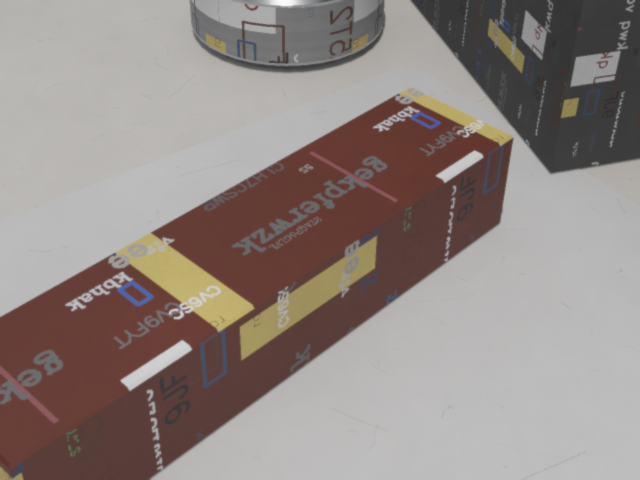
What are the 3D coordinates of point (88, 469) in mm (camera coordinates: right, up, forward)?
(-55, -54, 244)

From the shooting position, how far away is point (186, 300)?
10.45 inches

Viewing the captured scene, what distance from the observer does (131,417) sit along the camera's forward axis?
247 mm

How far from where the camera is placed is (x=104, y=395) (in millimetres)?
240

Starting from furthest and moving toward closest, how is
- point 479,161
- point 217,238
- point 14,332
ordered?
point 479,161, point 217,238, point 14,332

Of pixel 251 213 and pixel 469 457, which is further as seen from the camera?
pixel 251 213

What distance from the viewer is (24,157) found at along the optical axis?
1.238ft

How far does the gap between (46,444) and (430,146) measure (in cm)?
15.2

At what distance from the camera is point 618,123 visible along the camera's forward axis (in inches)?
14.45

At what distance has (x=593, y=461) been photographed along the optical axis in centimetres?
27.2

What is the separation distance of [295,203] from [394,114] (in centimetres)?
5.8

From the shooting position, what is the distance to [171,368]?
9.85 inches

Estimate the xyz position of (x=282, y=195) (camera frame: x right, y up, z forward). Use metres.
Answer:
(-0.011, 0.013, 0.301)

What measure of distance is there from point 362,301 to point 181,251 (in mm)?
58

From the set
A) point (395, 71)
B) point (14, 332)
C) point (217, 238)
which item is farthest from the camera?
point (395, 71)

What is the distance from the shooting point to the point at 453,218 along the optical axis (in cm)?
32.3

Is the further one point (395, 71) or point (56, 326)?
point (395, 71)

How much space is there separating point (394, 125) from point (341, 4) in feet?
0.334

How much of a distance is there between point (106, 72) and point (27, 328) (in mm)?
192

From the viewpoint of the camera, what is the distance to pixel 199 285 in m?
0.270

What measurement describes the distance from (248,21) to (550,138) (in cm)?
13.1

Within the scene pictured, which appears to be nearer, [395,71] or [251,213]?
[251,213]

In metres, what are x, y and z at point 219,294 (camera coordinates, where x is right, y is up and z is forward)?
(-0.026, -0.014, 0.267)
